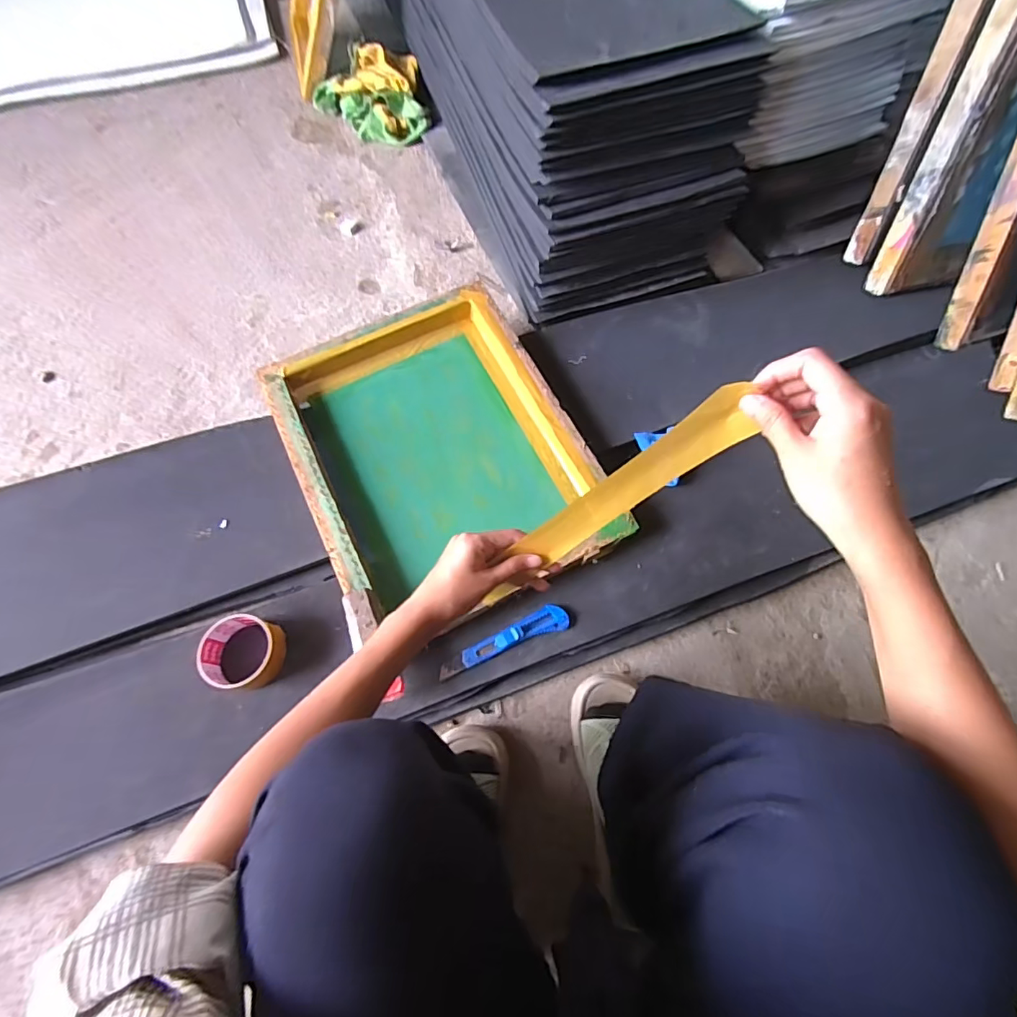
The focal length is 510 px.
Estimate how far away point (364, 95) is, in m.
1.042
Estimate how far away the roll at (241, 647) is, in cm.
60.1
